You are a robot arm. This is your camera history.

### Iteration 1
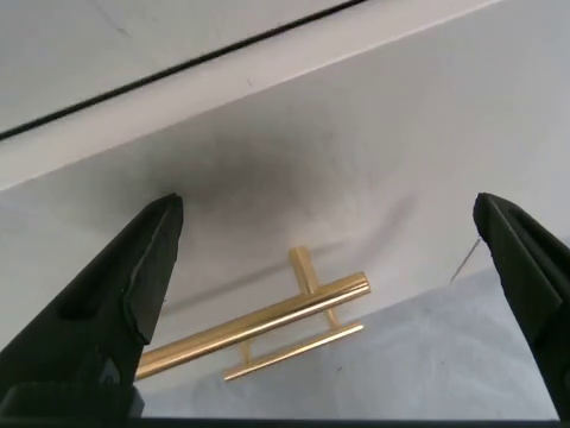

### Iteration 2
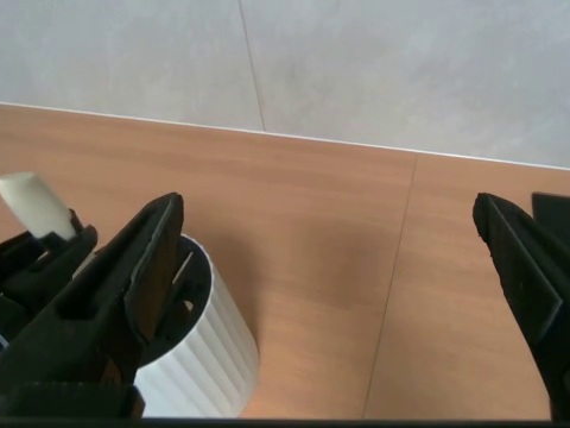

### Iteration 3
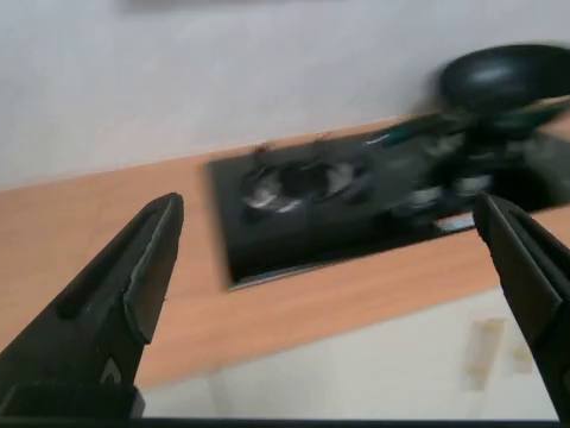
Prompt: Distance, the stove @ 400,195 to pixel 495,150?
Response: Approx. 21.2 centimetres.

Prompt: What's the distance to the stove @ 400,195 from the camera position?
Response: Approx. 64.5 centimetres.

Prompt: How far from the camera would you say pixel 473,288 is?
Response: Approx. 46.6 centimetres.

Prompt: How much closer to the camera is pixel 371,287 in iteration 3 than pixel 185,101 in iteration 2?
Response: 38.1 centimetres.

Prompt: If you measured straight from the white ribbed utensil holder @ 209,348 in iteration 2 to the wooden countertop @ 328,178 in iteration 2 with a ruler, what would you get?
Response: Approx. 44.2 centimetres.

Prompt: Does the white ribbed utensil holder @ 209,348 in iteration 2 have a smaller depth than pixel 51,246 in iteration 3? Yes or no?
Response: Yes.

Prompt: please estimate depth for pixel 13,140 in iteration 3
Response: Approx. 83.4 centimetres.

